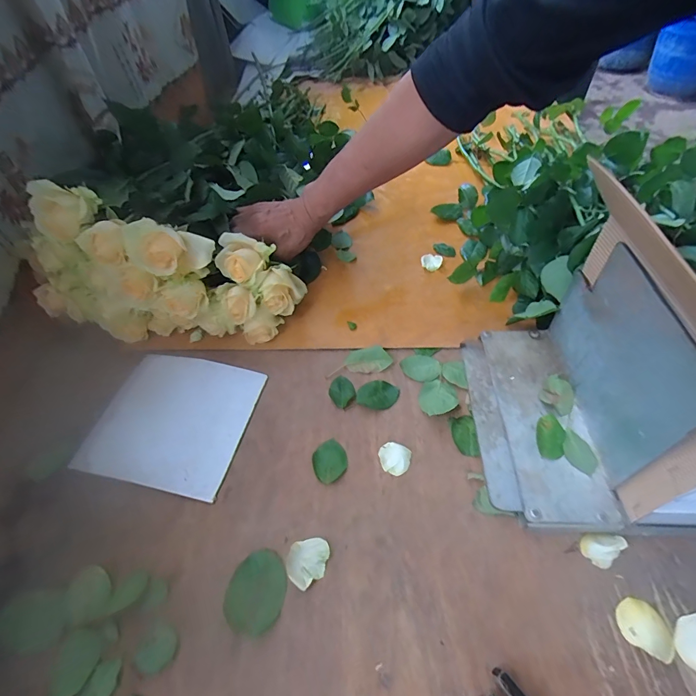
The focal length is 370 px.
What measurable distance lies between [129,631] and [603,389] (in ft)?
1.52

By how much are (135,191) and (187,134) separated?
18.9 centimetres

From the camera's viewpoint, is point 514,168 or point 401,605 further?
point 514,168

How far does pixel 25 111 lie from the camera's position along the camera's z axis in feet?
1.60

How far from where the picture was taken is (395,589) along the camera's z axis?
1.049 ft

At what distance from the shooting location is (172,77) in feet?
2.60

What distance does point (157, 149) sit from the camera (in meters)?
0.56

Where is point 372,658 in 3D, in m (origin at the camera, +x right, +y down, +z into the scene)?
(0.019, 0.243, 0.292)

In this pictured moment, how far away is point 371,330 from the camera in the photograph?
1.613 feet

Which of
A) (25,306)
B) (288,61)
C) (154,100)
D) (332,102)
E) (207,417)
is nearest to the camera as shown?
(207,417)

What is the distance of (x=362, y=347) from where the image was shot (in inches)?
18.86

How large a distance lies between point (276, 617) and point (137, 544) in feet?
0.49

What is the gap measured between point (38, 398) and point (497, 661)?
1.785 ft

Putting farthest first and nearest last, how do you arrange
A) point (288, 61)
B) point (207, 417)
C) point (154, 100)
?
1. point (288, 61)
2. point (154, 100)
3. point (207, 417)

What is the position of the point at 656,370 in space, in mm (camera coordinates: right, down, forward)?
(225, 16, 272)

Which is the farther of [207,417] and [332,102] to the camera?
[332,102]

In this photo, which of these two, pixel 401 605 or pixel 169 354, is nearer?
pixel 401 605

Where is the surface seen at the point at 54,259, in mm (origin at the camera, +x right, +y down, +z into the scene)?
(-344, -104, 438)

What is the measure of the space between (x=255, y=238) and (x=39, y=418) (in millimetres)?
334

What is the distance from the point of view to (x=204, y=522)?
0.36 metres

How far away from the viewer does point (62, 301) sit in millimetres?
466

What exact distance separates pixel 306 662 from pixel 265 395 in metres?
0.25

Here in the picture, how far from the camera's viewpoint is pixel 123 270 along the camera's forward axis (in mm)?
413
